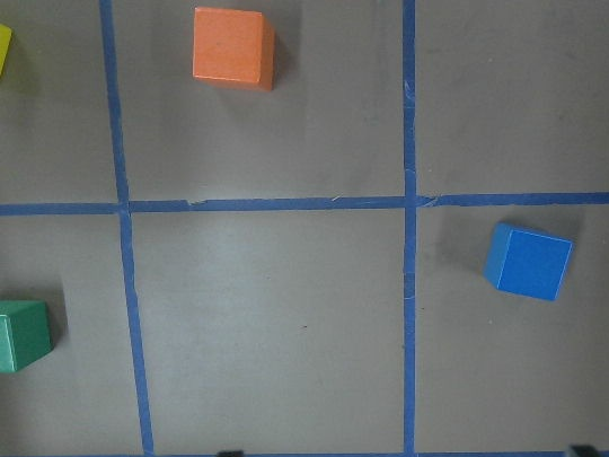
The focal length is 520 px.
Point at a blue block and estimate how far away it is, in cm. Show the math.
Location: (527, 260)
Opposite edges: (488, 252), (564, 272)
Size in the image = √((564 − 488)² + (272 − 252)²) = 79 px
Actual size ≈ 6.3 cm
Distance = focal length × actual size ÷ size in the image = 520 × 6.3 ÷ 79 = 41.5 cm
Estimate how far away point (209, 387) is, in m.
0.479
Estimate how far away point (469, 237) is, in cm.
44.8
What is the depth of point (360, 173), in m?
0.438
